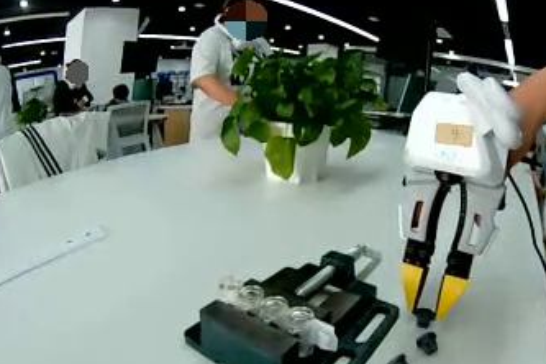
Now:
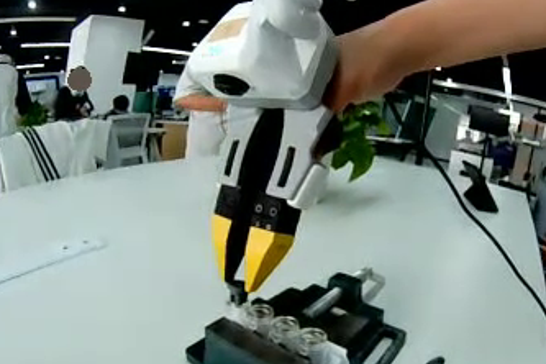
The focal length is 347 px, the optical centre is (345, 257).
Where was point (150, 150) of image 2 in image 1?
[152, 136]
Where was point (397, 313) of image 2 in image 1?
[390, 289]
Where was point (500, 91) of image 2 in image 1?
[503, 61]
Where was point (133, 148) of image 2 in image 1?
[134, 136]
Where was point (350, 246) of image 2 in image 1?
[345, 224]
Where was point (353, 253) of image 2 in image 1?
[348, 230]
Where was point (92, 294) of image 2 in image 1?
[96, 284]
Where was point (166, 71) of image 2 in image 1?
[165, 56]
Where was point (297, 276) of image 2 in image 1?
[293, 256]
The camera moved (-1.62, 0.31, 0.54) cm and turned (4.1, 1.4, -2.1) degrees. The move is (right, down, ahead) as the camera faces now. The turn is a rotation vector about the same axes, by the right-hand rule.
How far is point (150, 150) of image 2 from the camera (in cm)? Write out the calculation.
In image 1: (152, 136)
Lens distortion: too large to triangulate
Estimated depth: about 326.2 cm
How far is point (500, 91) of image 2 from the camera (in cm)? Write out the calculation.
In image 1: (503, 61)
Lens distortion: too large to triangulate
Estimated depth: about 527.4 cm
